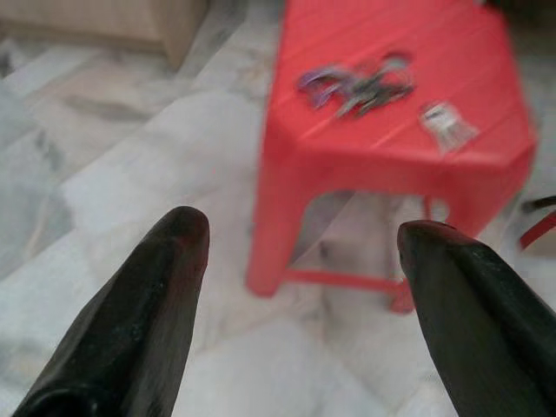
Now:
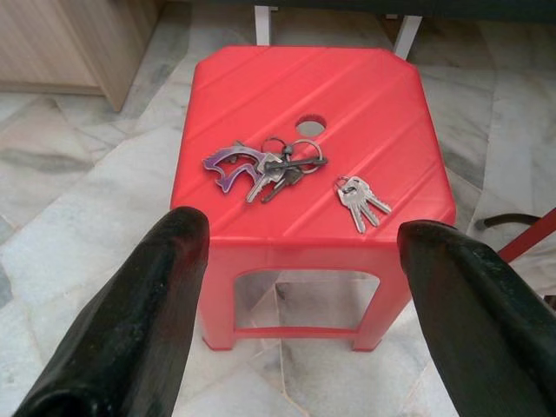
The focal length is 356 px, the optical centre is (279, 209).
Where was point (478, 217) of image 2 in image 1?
[525, 198]
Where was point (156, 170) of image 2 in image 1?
[210, 127]
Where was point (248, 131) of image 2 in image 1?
[337, 60]
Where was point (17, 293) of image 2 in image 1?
[78, 224]
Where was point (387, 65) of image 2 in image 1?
[470, 14]
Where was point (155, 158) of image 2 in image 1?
[210, 115]
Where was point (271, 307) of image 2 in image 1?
[313, 263]
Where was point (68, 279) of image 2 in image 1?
[123, 217]
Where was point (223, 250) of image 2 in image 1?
[312, 159]
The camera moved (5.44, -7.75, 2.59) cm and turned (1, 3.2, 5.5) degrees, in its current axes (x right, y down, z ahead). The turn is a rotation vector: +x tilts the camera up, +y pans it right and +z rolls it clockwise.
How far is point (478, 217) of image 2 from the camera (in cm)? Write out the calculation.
Same point in image 1: (525, 198)
Lens distortion: small
Without the rotation = (525, 198) rotated by (-1, -3.2, -5.5) degrees = (495, 183)
Disparity in y = 183 - 217 = -34 px
Pixels from centre = 183 - 209 = -26 px
Depth = (focal length × move down - pixels from centre × move ahead) / disparity = (356 × (-7.75) - (-26) × 2.59) / (-34) = (-2759 - (-67.34)) / (-34) = -2691.66 / (-34) = 79.2 cm
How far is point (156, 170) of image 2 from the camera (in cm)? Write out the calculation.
Same point in image 1: (210, 127)
Lens distortion: small
Without the rotation = (210, 127) rotated by (-1, -3.2, -5.5) degrees = (182, 140)
Disparity in y = 140 - 170 = -30 px
Pixels from centre = 140 - 209 = -69 px
Depth = (focal length × move down - pixels from centre × move ahead) / disparity = (356 × (-7.75) - (-69) × 2.59) / (-30) = (-2759 - (-178.71)) / (-30) = -2580.29 / (-30) = 86.0 cm
